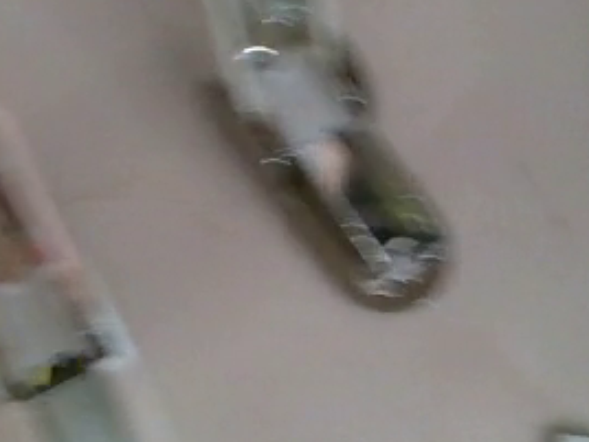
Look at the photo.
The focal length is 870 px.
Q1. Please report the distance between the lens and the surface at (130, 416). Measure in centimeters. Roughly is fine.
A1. 17

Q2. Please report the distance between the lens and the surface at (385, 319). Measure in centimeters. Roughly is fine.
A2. 20

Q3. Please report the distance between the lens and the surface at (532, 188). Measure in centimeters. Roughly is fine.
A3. 21

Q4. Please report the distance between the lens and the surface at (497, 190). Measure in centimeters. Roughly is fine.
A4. 21

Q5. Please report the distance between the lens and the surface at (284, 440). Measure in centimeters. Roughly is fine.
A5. 19

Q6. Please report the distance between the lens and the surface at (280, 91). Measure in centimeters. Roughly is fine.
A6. 17

